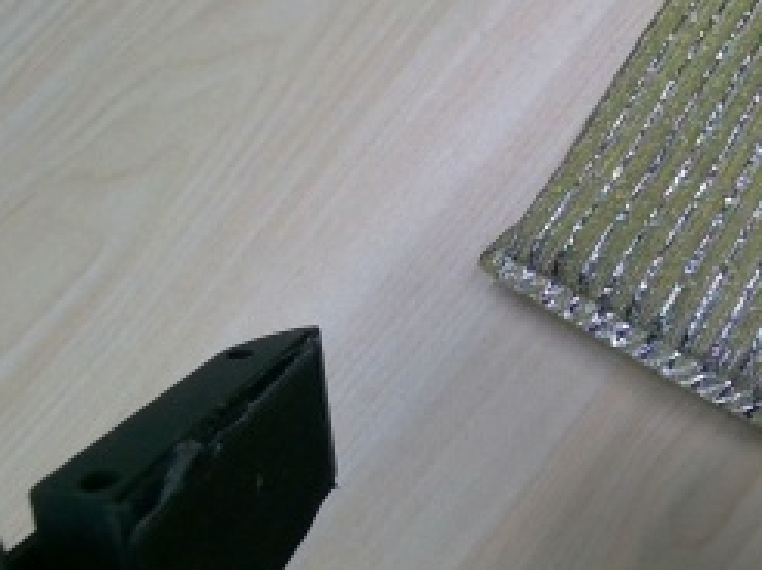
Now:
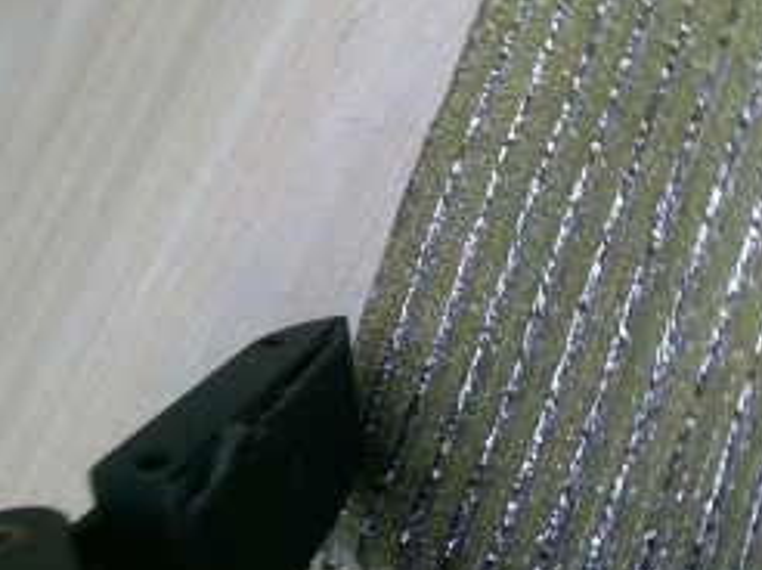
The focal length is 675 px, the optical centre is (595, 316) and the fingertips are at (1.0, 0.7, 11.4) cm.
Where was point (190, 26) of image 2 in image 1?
out of view
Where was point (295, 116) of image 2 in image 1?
[541, 9]
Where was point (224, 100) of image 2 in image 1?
out of view
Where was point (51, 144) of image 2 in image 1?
[372, 9]
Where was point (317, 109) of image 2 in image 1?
[557, 7]
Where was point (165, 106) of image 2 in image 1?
out of view
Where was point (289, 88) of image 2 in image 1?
out of view
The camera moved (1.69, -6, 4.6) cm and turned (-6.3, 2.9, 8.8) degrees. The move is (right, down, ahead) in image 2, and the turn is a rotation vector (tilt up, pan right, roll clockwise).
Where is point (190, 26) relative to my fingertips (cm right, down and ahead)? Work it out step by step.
Same point in image 1: out of view, so can't triangulate
Estimated depth ≈ 12.2 cm
Right of the camera = (x - centre x) * depth / focal length = (190 - 595) * 12.2 / 675 = -7.3 cm
Down from the camera = (y - centre y) * depth / focal length = (26 - 316) * 12.2 / 675 = -5.2 cm
Offset = (right, down, depth) - fingertips = (-7.3, -5.2, 12.2) - (1.0, 0.7, 11.4) = (-8.3, -5.9, 0.8) cm
Between the fingers? no
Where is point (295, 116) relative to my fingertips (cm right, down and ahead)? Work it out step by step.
Same point in image 1: (541, 9)
Lens distortion: small
With the camera's turn undone = (541, 9) rotated by (6.3, -2.9, -8.8) degrees = (447, -72)
Parallax in y = -72 - 116 = -188 px
Pixels from centre = -72 - 316 = -388 px
Depth = (focal length * move down - pixels from centre * move ahead) / parallax = (675 * (-6) - (-388) * 4.6) / (-188) = (-4050 - (-1784.8)) / (-188) = -2265.2 / (-188) = 12.0 cm
Right of the camera = (x - centre x) * depth / focal length = (295 - 595) * 12.0 / 675 = -5.3 cm
Down from the camera = (y - centre y) * depth / focal length = (116 - 316) * 12.0 / 675 = -3.6 cm
Offset = (right, down, depth) - fingertips = (-5.3, -3.6, 12.0) - (1.0, 0.7, 11.4) = (-6.3, -4.3, 0.6) cm
Between the fingers? no
